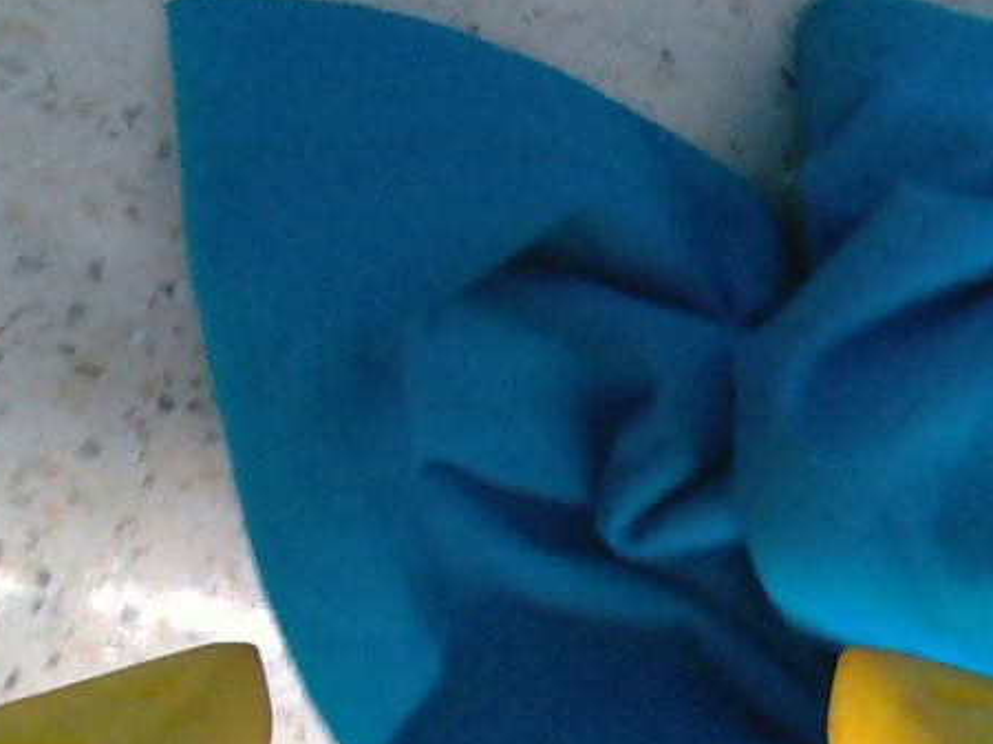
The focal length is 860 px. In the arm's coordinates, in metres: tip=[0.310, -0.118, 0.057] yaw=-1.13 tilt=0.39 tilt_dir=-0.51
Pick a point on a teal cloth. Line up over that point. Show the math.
Teal cloth: pixel (585, 469)
Where the gripper would land: (483, 579)
Error right in the picture ≈ 0.016 m
Error up in the picture ≈ 0.015 m
Picture right, in the arm's axes = (cos(yaw), sin(yaw)) = (cos(-1.13), sin(-1.13)) = (0.427, -0.904)
Picture up, in the arm's axes = (-sin(yaw), cos(yaw)) = (0.904, 0.427)
Move = error right × picture right + error up × picture up = 0.016 × (0.427, -0.904) + 0.015 × (0.904, 0.427) = (0.020, -0.008) m
New position = tip + move = (0.310, -0.118) + (0.020, -0.008) = (0.330, -0.126) m
Length of the move = √(0.020² + (-0.008)²) = 0.022 m
Lined up already (within 0.02 m)? 0.022 ≥ 0.02, so no
